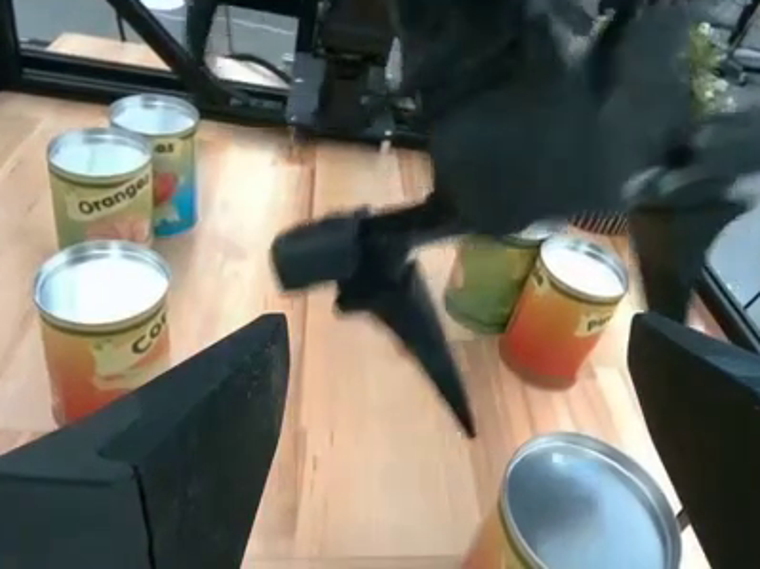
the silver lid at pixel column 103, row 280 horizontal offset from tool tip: left: 176mm
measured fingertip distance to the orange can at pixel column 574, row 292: 323mm
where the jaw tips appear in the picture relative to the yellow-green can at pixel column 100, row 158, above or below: below
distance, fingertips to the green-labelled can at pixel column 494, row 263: 363mm
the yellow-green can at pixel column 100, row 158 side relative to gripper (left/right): left
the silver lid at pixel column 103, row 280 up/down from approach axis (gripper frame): down: 86mm
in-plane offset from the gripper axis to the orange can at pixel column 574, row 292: right: 99mm, down: 130mm
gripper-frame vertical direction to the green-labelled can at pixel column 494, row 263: down
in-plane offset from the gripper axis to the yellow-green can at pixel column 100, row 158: left: 222mm, down: 45mm
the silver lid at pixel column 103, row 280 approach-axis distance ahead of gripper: 203mm
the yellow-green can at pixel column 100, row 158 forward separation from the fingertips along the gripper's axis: 309mm
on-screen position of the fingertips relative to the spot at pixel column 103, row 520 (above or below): above
